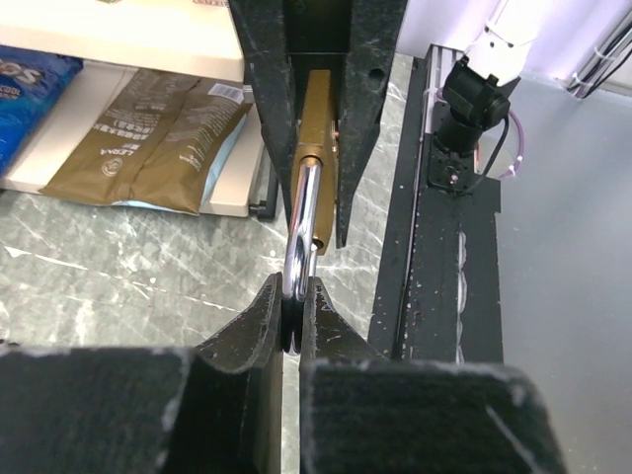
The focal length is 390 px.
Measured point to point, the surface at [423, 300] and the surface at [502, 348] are 103 millimeters apart.
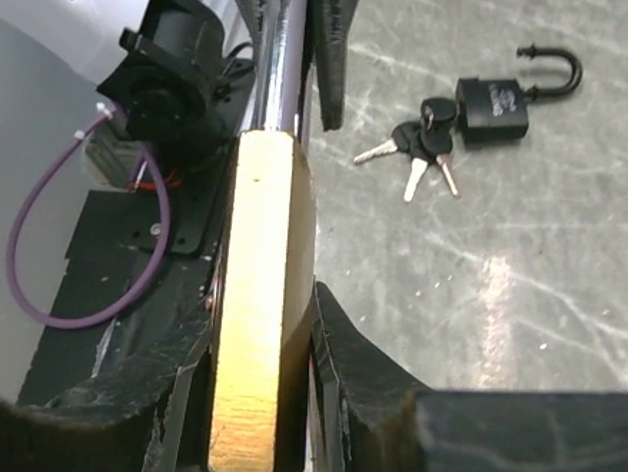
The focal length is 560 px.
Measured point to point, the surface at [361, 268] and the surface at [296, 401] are 342 millimeters apart.
